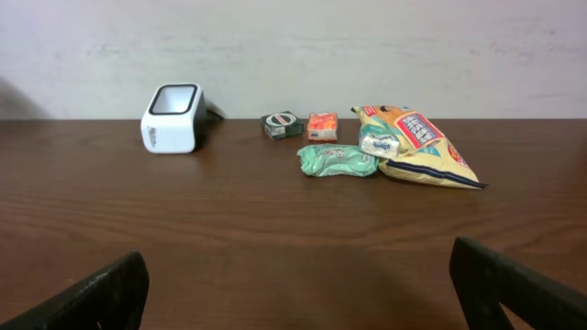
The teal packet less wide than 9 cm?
Yes.
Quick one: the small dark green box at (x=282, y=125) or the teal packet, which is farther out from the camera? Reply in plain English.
The small dark green box is further away.
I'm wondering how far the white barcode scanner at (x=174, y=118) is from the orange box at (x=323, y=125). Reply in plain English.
That's roughly 24.1 cm.
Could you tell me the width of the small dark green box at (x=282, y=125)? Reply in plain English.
I'd estimate 6.9 cm.
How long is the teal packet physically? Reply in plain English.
10.5 cm.
